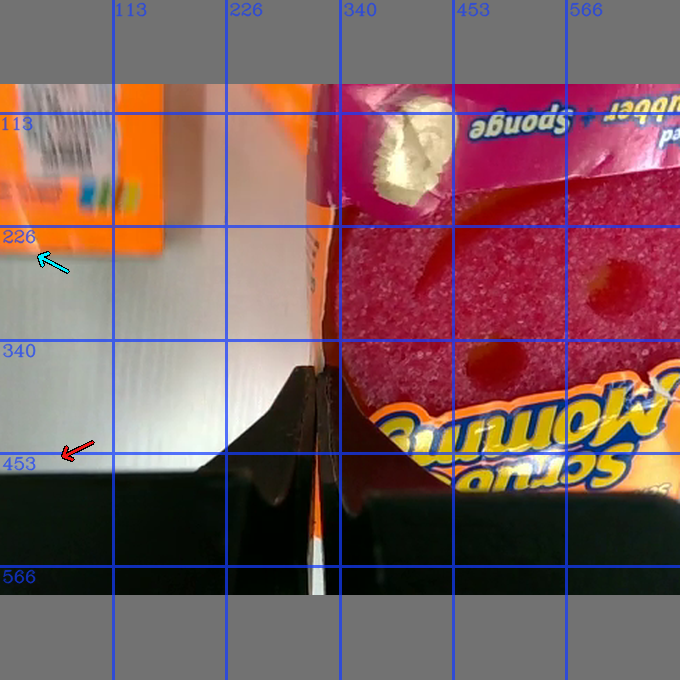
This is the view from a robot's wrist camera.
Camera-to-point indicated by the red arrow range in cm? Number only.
26.7
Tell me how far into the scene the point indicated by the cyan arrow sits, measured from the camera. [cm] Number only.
24.8
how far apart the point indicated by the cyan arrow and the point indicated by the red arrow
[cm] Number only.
10.0
